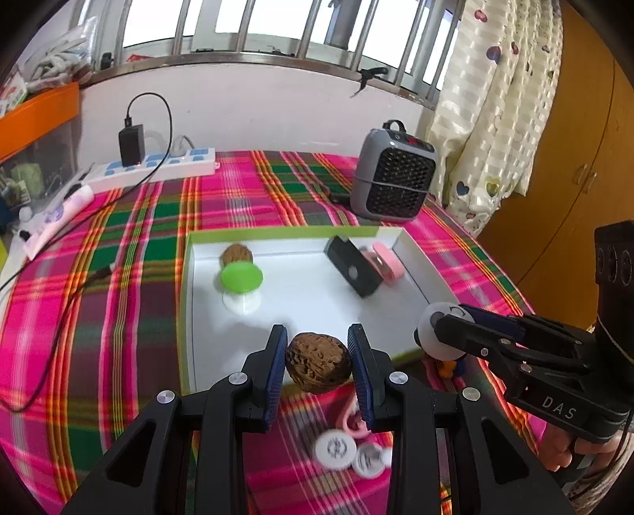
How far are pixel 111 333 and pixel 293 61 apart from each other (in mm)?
574

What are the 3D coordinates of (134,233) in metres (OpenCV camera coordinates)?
(-0.215, -0.042, 0.227)

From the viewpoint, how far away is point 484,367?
20.1 centimetres

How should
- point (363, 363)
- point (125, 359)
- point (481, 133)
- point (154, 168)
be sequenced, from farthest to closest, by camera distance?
point (481, 133) > point (154, 168) > point (125, 359) > point (363, 363)

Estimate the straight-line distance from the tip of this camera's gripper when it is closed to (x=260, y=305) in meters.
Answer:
0.088

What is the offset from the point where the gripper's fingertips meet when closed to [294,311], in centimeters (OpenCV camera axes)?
(-1.9, 0.2, 7.6)

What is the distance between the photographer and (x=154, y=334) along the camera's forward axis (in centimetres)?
15.9

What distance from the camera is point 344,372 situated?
0.100m

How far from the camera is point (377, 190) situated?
0.992 feet

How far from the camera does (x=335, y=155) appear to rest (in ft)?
1.760

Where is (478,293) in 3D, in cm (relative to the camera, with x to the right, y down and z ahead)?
(22.5, 3.4, 28.5)

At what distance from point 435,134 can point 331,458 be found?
769mm

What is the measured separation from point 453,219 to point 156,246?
0.512m

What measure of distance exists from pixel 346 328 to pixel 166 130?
1.734ft

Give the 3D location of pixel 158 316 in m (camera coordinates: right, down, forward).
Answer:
(-0.133, 0.040, 0.171)

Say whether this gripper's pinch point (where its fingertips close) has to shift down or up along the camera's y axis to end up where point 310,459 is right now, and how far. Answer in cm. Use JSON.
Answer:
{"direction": "down", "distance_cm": 9.0}

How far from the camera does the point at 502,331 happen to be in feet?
0.427

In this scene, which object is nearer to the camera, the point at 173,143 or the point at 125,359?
the point at 125,359

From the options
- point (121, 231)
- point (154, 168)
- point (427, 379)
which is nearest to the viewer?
point (427, 379)

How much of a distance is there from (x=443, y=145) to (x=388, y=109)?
20.3cm

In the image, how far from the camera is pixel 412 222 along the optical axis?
1.236 feet

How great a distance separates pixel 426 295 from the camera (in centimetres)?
25.1

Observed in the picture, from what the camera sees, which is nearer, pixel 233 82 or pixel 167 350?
pixel 167 350

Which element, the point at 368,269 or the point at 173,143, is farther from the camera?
the point at 173,143

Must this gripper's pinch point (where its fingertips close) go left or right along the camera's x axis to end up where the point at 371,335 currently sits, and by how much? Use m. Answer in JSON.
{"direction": "right", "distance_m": 0.048}

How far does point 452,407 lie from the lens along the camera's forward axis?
63 millimetres

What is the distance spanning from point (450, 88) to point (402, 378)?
74.9 cm
